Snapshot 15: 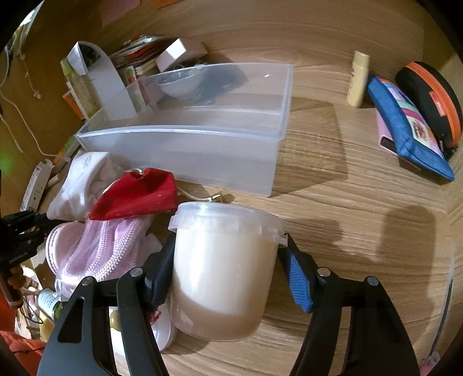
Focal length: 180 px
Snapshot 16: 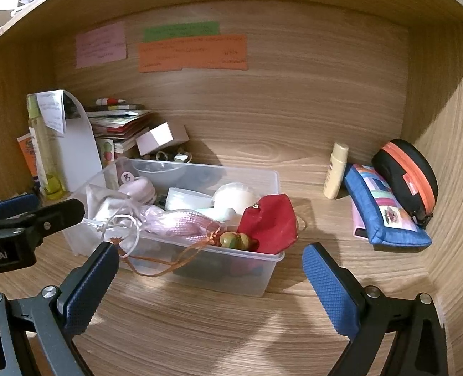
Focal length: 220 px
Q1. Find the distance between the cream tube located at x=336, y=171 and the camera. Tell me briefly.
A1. Looks like 347 millimetres.

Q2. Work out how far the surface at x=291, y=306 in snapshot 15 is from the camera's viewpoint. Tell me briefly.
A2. Close to 103 millimetres.

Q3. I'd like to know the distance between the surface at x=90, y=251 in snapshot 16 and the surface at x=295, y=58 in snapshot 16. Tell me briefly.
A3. About 422 millimetres, straight-line.

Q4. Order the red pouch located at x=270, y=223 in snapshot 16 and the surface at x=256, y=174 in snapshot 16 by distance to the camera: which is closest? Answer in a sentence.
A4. That's the red pouch located at x=270, y=223 in snapshot 16.

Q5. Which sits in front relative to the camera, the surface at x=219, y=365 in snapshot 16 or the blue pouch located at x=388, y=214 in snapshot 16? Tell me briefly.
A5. The surface at x=219, y=365 in snapshot 16, I think.

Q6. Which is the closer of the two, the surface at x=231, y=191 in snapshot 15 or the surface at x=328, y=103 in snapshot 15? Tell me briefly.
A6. Should be the surface at x=231, y=191 in snapshot 15.

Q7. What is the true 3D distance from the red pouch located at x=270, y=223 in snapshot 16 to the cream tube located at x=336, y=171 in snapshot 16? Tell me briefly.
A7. roughly 216 millimetres

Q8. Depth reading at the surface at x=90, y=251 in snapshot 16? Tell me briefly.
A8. 227 millimetres or so.

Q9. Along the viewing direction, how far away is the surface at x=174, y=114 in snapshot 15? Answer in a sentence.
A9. The surface at x=174, y=114 in snapshot 15 sits about 275 millimetres away.

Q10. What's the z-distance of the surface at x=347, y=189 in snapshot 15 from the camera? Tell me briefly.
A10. Maybe 147 millimetres.

